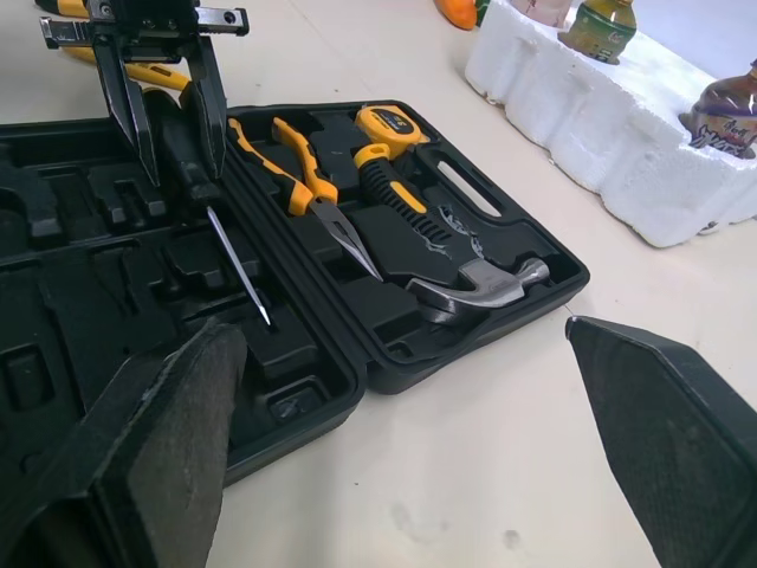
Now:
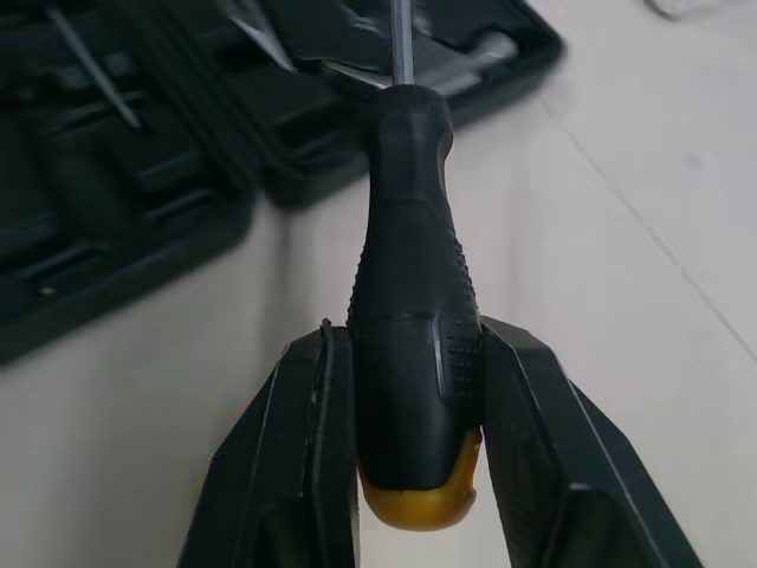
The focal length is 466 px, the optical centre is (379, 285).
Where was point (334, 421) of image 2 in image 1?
on the gripper
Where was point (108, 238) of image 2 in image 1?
[235, 418]
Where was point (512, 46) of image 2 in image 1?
[547, 269]
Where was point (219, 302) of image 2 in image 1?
[321, 484]
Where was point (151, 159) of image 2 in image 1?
[276, 350]
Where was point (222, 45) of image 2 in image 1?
[331, 259]
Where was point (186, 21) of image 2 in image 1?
[304, 239]
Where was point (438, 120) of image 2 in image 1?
moved
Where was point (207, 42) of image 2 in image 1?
[320, 256]
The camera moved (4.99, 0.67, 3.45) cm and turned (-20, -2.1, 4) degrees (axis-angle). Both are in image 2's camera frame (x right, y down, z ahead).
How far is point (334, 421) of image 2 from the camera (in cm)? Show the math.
Same point in image 1: it moves with the camera, so can't triangulate
Depth by eye ≈ 6.4 cm
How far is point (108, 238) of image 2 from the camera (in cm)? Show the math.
Same point in image 1: (235, 418)
Lens distortion: small
Without the rotation = (235, 418) rotated by (20, 2.1, -4) degrees = (262, 260)
Parallax in x = 262 - 108 = 154 px
Pixels from centre = 262 - 379 = -117 px
Depth = (focal length · move right - pixels from centre · move ahead) / parallax = (466 · 4.99 - (-117) · 3.45) / 154 = (2325.34 - (-403.65)) / 154 = 2728.99 / 154 = 17.7 cm
